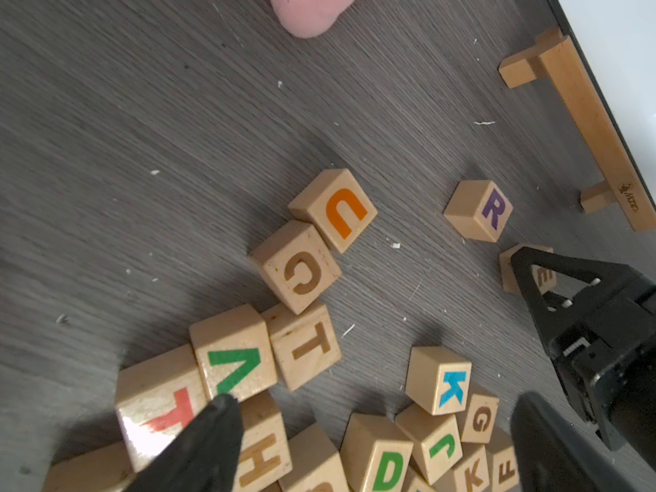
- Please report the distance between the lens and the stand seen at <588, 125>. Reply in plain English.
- I'd estimate 239 mm.
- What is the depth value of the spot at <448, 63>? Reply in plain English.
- The depth is 238 mm.
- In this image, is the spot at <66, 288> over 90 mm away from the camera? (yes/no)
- Yes
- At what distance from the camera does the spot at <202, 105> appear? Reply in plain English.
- It's about 175 mm away.
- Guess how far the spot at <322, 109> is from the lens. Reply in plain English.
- 201 mm from the camera.
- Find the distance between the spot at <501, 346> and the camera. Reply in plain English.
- Somewhere near 291 mm.
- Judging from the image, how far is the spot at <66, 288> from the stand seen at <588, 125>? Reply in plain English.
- ~319 mm
